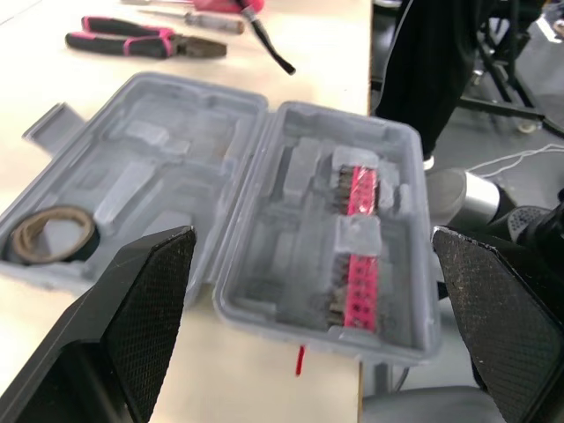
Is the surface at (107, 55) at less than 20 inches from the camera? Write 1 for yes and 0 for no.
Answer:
1
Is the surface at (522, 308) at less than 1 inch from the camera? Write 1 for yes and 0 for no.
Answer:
0
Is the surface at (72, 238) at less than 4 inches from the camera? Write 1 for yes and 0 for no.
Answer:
0
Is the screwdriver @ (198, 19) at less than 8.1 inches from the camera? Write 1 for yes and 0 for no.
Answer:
0
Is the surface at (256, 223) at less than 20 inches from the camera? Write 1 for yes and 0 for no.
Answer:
1
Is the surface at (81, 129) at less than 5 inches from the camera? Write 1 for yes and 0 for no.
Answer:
0
